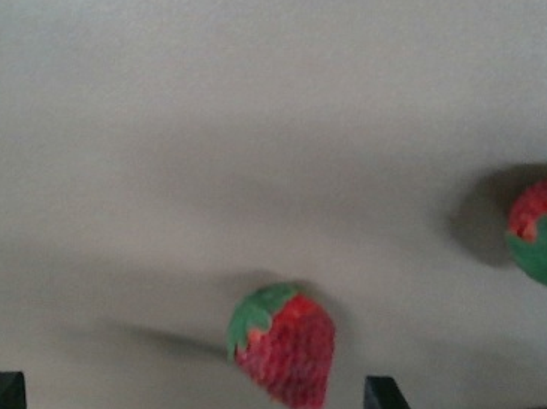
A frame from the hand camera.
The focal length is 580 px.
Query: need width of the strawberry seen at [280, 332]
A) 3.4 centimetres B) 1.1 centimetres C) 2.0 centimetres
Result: A)
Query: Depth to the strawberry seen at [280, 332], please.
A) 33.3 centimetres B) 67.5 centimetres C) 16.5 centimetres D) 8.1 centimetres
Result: C)
